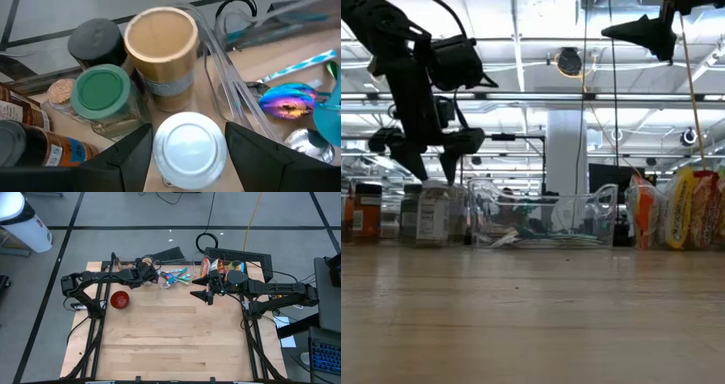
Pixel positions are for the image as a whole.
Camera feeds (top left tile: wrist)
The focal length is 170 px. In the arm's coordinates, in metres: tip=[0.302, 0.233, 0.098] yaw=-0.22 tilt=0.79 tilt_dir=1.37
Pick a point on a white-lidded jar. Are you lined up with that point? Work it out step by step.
White-lidded jar: at (189, 145)
Spot straight below the gripper: (187, 127)
Error right in the picture ≈ 0.000 m
Error up in the picture ≈ -0.012 m
Picture right, in the arm's axes = (cos(yaw), sin(yaw)) = (cos(-0.22), sin(-0.22)) = (0.976, -0.218)
Picture up, in the arm's axes = (-sin(yaw), cos(yaw)) = (0.218, 0.976)
Move = error right · picture right + error up · picture up = 0.000 · (0.976, -0.218) + (-0.012) · (0.218, 0.976) = (-0.003, -0.012) m
New position = tip + move = (0.302, 0.233) + (-0.003, -0.012) = (0.299, 0.221) m
Distance to move = √((-0.003)² + (-0.012)²) = 0.012 m
Lined up (within 0.02 m)? 0.012 < 0.02, so yes
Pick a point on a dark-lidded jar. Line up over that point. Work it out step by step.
Dark-lidded jar: at (96, 37)
Spot straight below the gripper: (187, 127)
Error right in the picture ≈ -0.070 m
Error up in the picture ≈ 0.072 m
Picture right, in the arm's axes = (cos(yaw), sin(yaw)) = (cos(-0.22), sin(-0.22)) = (0.976, -0.218)
Picture up, in the arm's axes = (-sin(yaw), cos(yaw)) = (0.218, 0.976)
Move = error right · picture right + error up · picture up = -0.070 · (0.976, -0.218) + 0.072 · (0.218, 0.976) = (-0.053, 0.086) m
New position = tip + move = (0.302, 0.233) + (-0.053, 0.086) = (0.249, 0.319) m
Distance to move = √((-0.053)² + 0.086²) = 0.101 m
Already lined up (within 0.02 m)? 0.101 ≥ 0.02, so no
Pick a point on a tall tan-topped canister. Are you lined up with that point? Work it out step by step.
Tall tan-topped canister: at (161, 39)
Spot straight below the gripper: (187, 127)
Error right in the picture ≈ -0.019 m
Error up in the picture ≈ 0.066 m
Picture right, in the arm's axes = (cos(yaw), sin(yaw)) = (cos(-0.22), sin(-0.22)) = (0.976, -0.218)
Picture up, in the arm's axes = (-sin(yaw), cos(yaw)) = (0.218, 0.976)
Move = error right · picture right + error up · picture up = -0.019 · (0.976, -0.218) + 0.066 · (0.218, 0.976) = (-0.004, 0.069) m
New position = tip + move = (0.302, 0.233) + (-0.004, 0.069) = (0.298, 0.302) m
Distance to move = √((-0.004)² + 0.069²) = 0.069 m
Lined up (within 0.02 m)? 0.069 ≥ 0.02, so no
